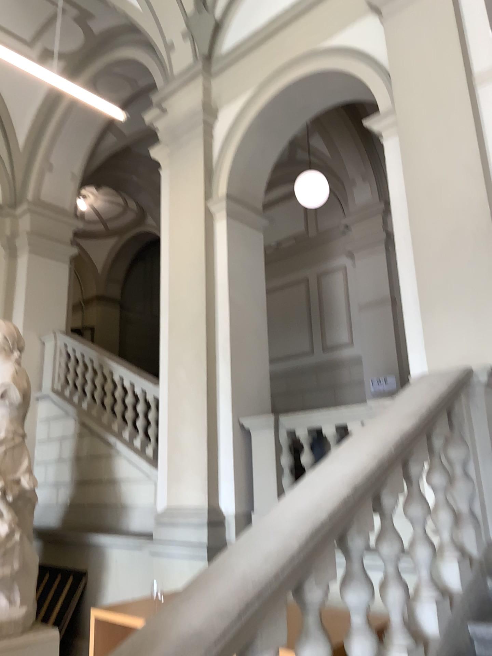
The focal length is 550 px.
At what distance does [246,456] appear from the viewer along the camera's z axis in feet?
16.1

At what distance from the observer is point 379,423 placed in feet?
7.72

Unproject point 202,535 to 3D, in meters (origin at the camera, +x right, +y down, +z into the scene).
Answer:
(-0.36, 1.81, 4.61)

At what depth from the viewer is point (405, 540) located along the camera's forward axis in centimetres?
234

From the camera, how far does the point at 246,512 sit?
4793mm

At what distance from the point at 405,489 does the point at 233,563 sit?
3.59 ft

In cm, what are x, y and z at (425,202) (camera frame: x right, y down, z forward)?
(126, -83, 384)

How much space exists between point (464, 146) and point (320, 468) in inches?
107

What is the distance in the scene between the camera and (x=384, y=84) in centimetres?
439

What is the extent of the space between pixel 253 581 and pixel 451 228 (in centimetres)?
291

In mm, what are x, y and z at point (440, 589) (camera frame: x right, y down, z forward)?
(840, 1151, 2348)

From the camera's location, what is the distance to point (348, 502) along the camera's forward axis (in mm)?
2025

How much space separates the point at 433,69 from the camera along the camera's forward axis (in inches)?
156

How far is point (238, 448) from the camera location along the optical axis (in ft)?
16.1

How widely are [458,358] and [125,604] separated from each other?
251 cm

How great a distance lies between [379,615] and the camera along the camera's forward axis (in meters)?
2.90

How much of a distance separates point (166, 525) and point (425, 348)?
272 centimetres
